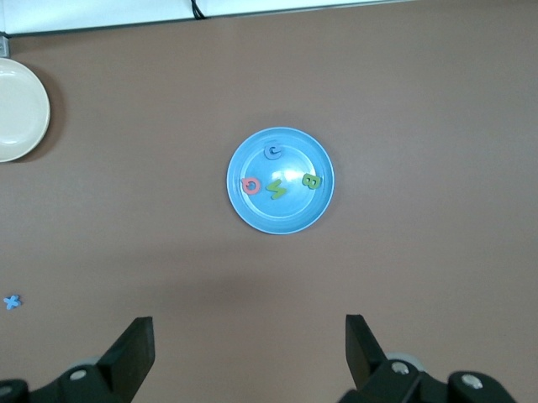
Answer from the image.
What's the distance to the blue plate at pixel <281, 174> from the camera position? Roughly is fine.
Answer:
Maybe 0.62 m.
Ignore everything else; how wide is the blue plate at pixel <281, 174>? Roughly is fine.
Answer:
Close to 0.20 m.
